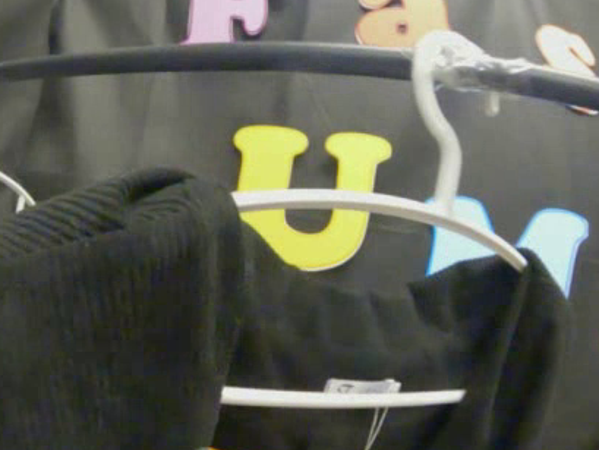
camera depth of the spot at [431, 441] (inches): 9.3
more distant: the spot at [192, 390] or the spot at [78, 59]: spot at [78, 59]
the spot at [6, 419] range from camera (inches): 4.7
the spot at [9, 3] minus the spot at [381, 396] depth (inches): 26.5
camera-to-spot at [286, 409] distance (inches): 9.0
